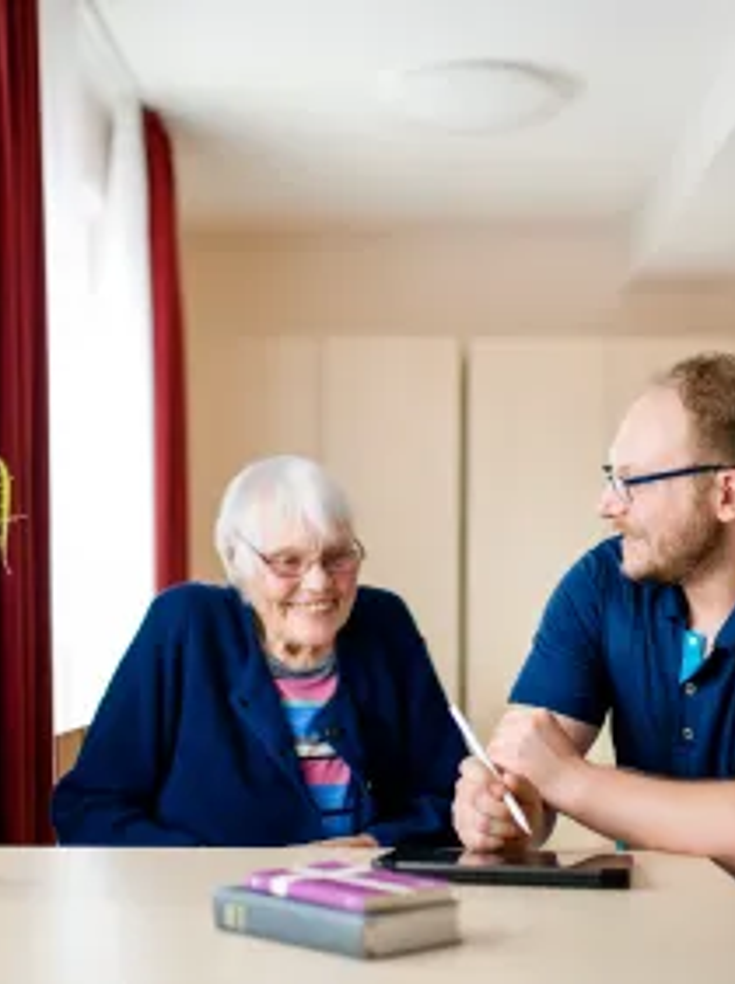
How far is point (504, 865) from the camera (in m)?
2.04
